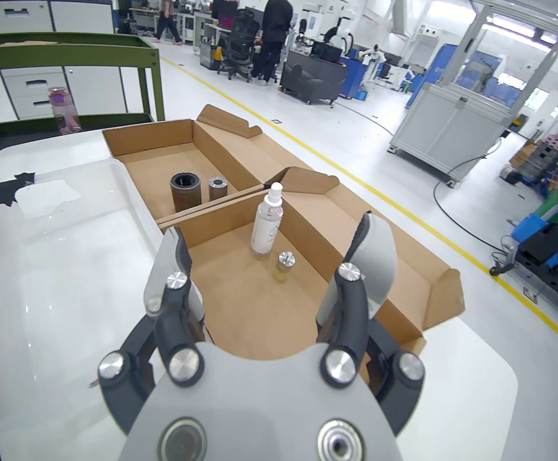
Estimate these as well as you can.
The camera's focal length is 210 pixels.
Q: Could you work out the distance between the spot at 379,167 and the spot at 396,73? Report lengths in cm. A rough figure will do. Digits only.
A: 588
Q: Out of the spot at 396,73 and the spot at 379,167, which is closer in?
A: spot at 379,167
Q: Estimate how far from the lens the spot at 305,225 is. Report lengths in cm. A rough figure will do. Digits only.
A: 37
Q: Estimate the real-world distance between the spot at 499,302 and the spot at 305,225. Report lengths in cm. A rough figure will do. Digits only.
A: 176
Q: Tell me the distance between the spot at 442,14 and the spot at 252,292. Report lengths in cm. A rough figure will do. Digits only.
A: 815
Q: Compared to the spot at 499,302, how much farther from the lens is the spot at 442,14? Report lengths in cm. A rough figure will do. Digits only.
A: 343
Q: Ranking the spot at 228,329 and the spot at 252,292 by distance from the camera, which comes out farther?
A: spot at 252,292
